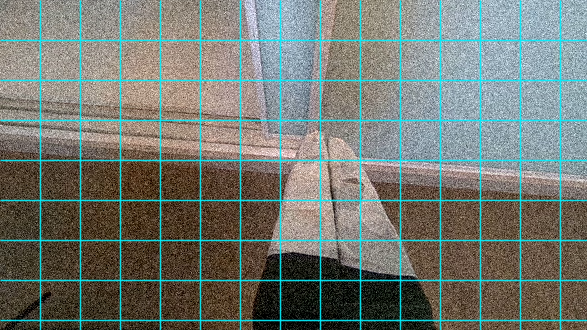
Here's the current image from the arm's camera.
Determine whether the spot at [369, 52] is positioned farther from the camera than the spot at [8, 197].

No.

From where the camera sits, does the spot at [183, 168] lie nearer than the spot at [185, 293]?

No.

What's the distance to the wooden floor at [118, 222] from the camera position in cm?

It's about 70.4 cm away.

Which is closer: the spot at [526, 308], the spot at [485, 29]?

The spot at [485, 29] is closer.

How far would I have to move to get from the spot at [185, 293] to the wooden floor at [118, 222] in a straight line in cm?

It comes to 21.5 cm.

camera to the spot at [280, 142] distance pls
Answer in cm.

71.4 cm from the camera.

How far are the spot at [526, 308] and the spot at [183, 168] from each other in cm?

Estimated: 77.9 cm.

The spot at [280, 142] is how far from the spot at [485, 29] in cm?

43.2 cm or so.

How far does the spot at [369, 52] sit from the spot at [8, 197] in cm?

Roughly 81.5 cm.

